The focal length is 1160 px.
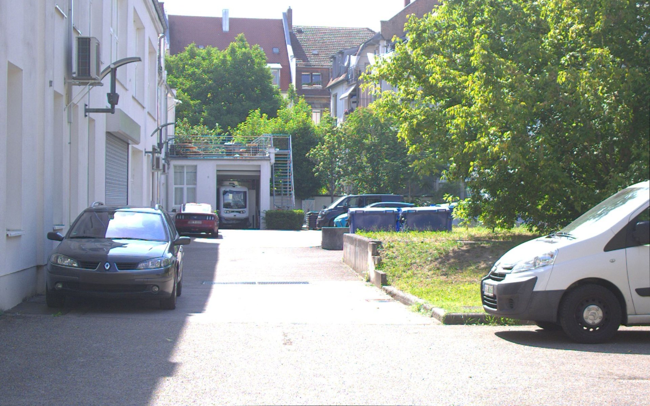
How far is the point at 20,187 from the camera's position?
53.5 feet

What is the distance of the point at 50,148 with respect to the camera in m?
17.6

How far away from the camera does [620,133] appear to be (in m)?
21.4

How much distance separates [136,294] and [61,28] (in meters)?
5.10

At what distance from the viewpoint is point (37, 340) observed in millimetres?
12082

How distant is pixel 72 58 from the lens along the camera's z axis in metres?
20.2

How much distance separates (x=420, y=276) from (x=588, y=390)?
11.6 m

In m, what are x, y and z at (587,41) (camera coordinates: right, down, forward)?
(5.12, -3.02, 22.40)

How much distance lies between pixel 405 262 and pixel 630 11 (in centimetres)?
610

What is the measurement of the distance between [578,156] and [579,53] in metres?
2.16

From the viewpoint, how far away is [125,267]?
15.3 m

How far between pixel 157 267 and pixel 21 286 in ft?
6.20

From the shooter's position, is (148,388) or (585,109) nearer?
(148,388)

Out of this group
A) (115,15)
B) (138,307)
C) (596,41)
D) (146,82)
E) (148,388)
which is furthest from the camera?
(146,82)

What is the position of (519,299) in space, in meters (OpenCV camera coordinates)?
(2.16, 1.10, 12.75)

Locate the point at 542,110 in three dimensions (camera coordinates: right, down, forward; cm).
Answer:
(408, -163, 2155)

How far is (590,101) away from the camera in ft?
66.9

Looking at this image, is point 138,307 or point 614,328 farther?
point 138,307

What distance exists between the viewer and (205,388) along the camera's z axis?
9.08 m

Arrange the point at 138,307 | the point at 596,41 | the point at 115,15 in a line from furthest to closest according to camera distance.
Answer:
the point at 115,15 → the point at 596,41 → the point at 138,307

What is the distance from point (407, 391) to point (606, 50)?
39.6ft

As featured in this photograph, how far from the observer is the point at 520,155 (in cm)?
1999

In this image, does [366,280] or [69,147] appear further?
[366,280]
